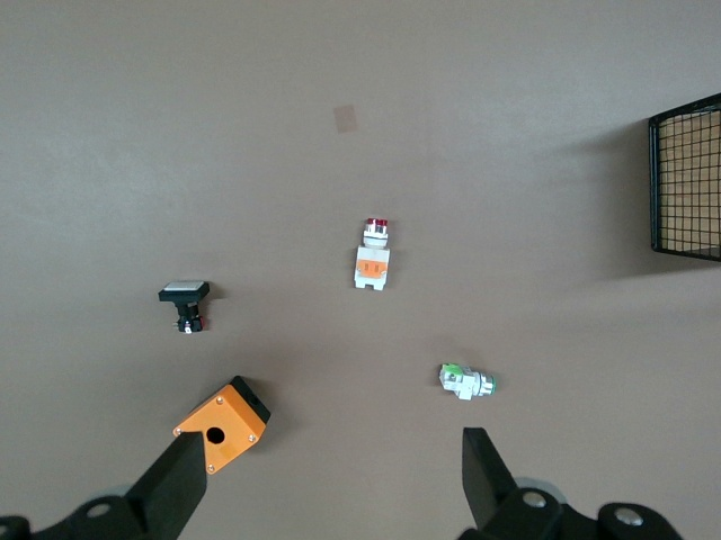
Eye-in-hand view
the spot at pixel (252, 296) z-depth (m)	0.542
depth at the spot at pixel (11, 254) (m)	0.540
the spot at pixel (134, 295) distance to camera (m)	0.546
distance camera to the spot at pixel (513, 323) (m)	0.538
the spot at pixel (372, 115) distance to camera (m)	0.502
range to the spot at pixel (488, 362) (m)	0.547
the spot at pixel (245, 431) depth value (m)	0.503
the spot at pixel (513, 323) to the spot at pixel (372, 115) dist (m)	0.302
